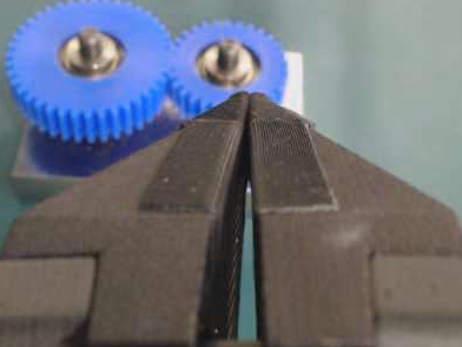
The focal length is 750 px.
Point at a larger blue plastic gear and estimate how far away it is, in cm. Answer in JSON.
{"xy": [72, 107], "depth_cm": 34.7}
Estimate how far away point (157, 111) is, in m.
0.37
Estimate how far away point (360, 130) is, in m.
0.44
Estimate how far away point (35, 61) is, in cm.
36.4
